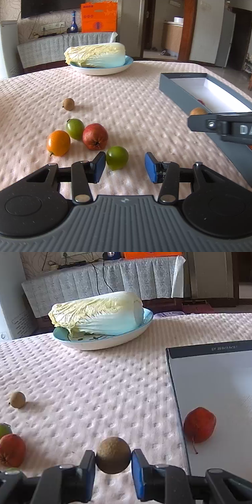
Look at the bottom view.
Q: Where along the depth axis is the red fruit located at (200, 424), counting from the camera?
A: roughly 21.3 cm
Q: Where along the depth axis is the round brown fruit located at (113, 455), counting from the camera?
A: roughly 13.2 cm
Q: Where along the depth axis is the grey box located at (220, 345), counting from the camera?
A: roughly 31.1 cm
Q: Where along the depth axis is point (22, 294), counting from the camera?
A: roughly 190.4 cm
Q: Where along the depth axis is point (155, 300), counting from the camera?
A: roughly 173.0 cm
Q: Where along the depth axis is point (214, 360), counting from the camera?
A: roughly 31.6 cm
